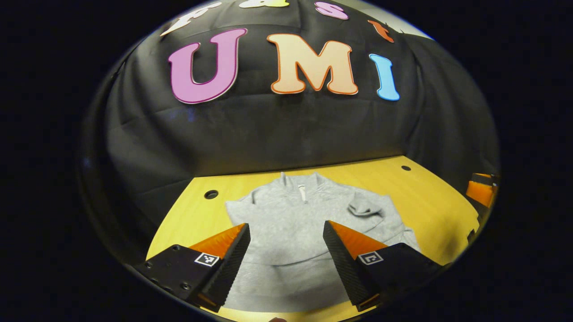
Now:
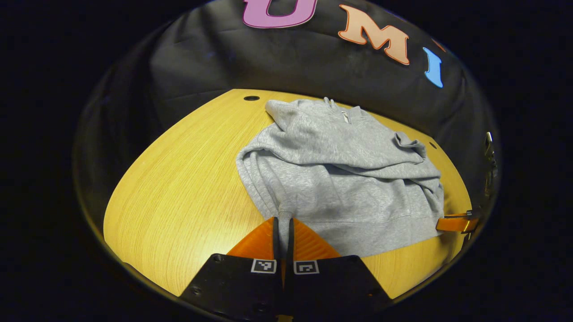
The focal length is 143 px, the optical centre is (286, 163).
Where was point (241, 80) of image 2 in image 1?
[198, 167]
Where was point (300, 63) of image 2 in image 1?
[244, 142]
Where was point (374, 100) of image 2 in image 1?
[331, 153]
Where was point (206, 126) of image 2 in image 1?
[182, 237]
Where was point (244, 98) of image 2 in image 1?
[205, 195]
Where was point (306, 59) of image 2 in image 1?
[248, 136]
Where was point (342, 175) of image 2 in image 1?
[294, 277]
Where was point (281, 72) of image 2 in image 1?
[230, 155]
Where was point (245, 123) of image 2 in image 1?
[211, 233]
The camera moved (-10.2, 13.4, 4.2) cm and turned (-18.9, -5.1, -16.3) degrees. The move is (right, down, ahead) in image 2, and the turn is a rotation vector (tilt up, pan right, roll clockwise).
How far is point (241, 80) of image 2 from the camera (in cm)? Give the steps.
Same point in image 1: (198, 167)
Lens distortion: too large to triangulate
Depth by eye ~ 44.5 cm
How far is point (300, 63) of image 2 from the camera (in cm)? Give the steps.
Same point in image 1: (244, 142)
Lens distortion: too large to triangulate
Depth by eye ~ 38.2 cm
